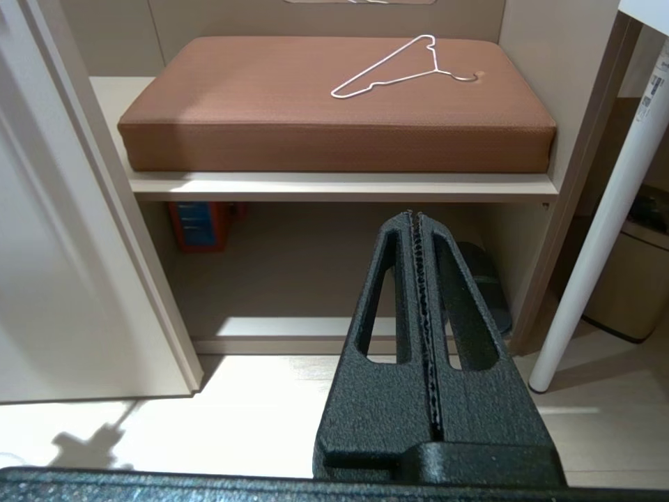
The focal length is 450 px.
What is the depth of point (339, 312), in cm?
98.4
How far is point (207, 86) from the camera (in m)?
0.755
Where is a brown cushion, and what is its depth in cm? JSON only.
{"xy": [238, 112], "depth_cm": 68.8}
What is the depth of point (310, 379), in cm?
92.3
